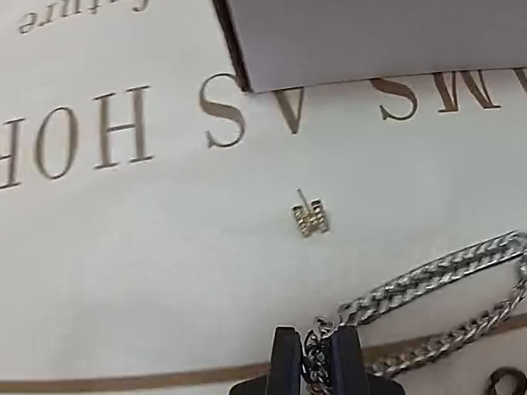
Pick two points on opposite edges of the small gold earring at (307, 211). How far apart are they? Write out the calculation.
Physical size ≈ 1.5 cm
Endpoints: (300, 189), (315, 234)
Size in the image = sqrt((315 - 300)^2 + (234 - 189)^2) = 47 px
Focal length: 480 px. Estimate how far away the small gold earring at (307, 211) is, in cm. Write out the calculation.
Distance from the camera = focal length * physical size / size in the image = 480 * 1.5 / 47 = 15.3 cm
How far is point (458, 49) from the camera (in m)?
0.15
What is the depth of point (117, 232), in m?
0.15
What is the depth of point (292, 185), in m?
0.15
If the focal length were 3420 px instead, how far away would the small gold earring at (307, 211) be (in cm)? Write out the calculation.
Distance from the camera = focal length * physical size / size in the image = 3420 * 1.5 / 47 = 109.1 cm
